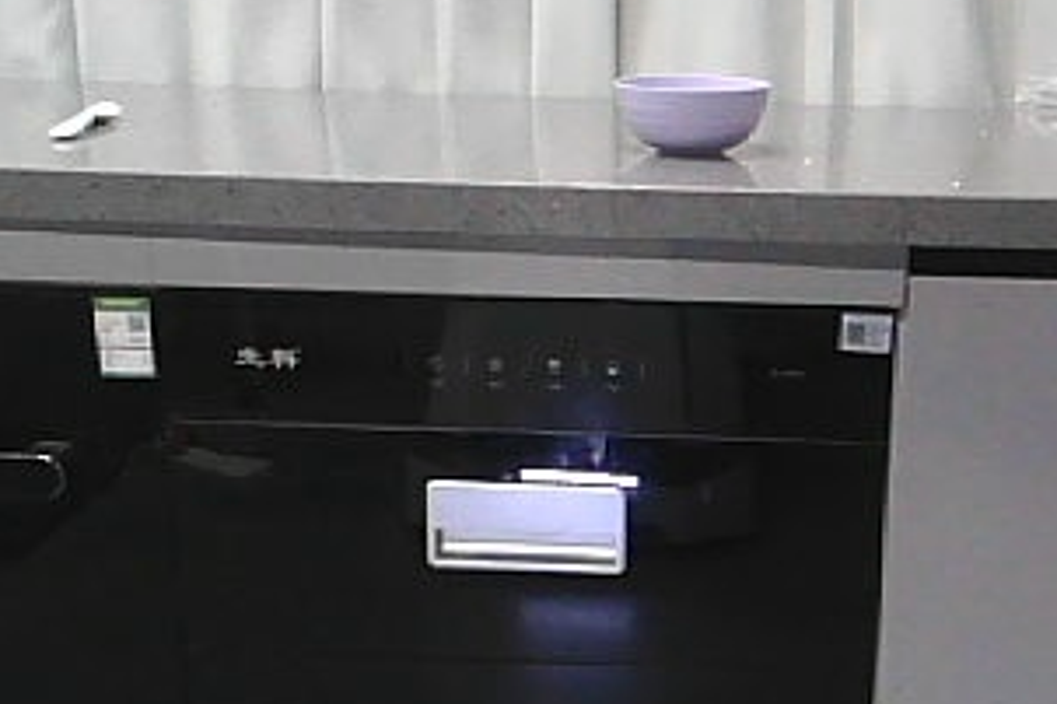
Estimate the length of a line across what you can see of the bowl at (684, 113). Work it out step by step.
Real size ≈ 11.2 cm
Endpoints: (624, 113), (761, 113)
Size in the image = 761 - 624 = 137 px
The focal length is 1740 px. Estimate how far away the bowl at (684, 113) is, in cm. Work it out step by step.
Distance = focal length · real size / size in the image = 1740 · 11.2 / 137 = 142.2 cm
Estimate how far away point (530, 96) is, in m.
1.84
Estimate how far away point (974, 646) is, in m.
1.43
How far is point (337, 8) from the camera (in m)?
1.86
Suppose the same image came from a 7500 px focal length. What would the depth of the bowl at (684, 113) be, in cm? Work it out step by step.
Distance = focal length · real size / size in the image = 7500 · 11.2 / 137 = 613.1 cm
